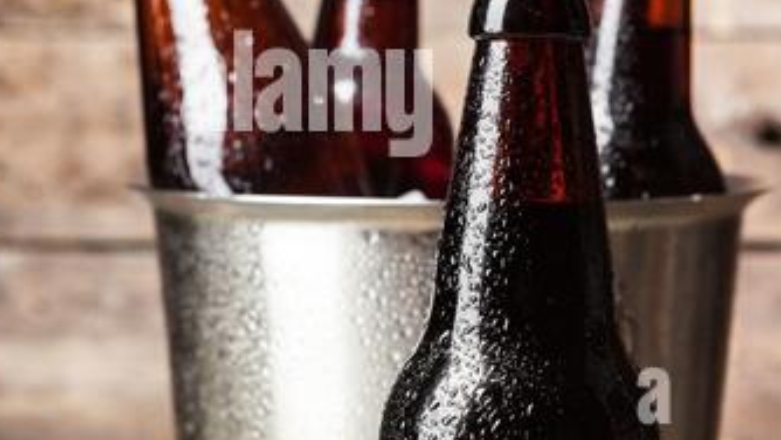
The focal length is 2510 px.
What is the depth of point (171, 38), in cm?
77.3
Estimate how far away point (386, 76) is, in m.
0.796
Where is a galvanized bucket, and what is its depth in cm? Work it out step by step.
Position in the image: (368, 303)
Opposite edges: (167, 321), (733, 293)
Size in the image = √((733 − 167)² + (321 − 293)²) = 567 px
True size ≈ 16.3 cm
Depth = focal length × true size ÷ size in the image = 2510 × 16.3 ÷ 567 = 72.2 cm
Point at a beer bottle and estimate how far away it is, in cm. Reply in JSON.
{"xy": [522, 244], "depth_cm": 63.9}
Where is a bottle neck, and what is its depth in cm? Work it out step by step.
Position in the image: (524, 204)
Opposite edges: (517, 342), (531, 38)
Size in the image = √((531 − 517)² + (342 − 38)²) = 304 px
True size ≈ 7.8 cm
Depth = focal length × true size ÷ size in the image = 2510 × 7.8 ÷ 304 = 64.4 cm
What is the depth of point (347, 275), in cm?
71.1
